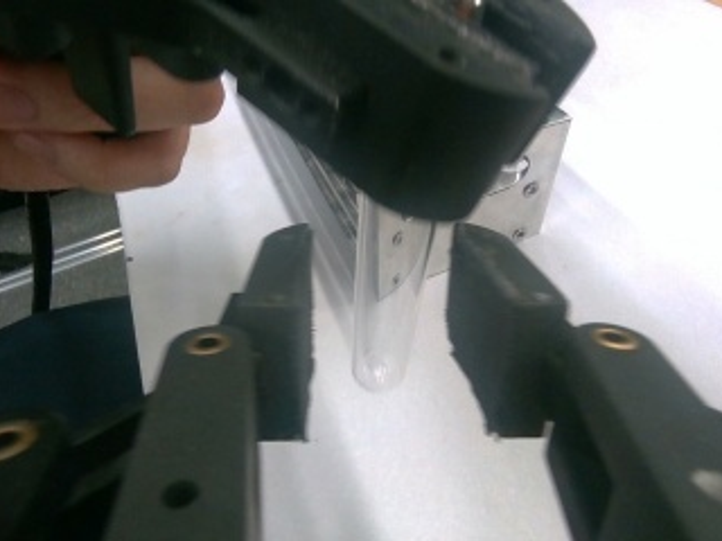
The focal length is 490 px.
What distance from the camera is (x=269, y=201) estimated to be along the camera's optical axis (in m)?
0.31

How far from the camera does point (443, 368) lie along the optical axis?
225mm

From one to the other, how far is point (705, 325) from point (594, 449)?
20.5 centimetres

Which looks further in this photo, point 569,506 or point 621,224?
point 621,224

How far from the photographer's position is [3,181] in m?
0.16

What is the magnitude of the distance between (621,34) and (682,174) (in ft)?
0.56

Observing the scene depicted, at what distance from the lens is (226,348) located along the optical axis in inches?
2.79

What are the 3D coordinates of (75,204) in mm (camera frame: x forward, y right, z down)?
(1358, -808, -189)

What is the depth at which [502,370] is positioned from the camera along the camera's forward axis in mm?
80

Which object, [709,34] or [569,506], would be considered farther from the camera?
[709,34]

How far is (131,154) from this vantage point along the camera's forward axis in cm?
14.1

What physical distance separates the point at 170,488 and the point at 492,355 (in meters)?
0.05

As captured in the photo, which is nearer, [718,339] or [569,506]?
[569,506]

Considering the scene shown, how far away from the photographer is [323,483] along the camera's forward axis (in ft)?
0.65

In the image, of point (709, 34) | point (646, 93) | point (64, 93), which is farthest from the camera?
point (709, 34)

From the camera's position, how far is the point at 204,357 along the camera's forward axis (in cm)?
6.9

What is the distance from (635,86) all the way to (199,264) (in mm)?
320

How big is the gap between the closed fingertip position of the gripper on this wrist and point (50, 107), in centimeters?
9.5

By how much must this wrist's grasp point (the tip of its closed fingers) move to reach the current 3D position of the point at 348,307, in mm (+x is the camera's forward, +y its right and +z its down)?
(139, -12, 13)

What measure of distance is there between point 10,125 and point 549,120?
7.84 inches

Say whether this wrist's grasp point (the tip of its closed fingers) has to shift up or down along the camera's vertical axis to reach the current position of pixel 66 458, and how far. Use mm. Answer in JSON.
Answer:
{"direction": "down", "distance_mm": 17}

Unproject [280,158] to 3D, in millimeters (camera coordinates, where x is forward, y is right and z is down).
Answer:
(335, -55, -77)

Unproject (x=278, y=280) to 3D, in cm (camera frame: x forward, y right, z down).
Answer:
(8.3, -1.4, 0.2)

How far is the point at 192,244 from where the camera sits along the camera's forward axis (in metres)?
0.29

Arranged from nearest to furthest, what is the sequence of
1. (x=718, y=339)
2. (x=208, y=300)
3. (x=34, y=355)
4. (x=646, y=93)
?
(x=718, y=339), (x=208, y=300), (x=34, y=355), (x=646, y=93)

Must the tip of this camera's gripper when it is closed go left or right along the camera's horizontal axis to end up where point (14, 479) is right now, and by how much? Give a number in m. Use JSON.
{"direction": "left", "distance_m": 0.044}

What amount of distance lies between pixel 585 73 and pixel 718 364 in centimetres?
24.0
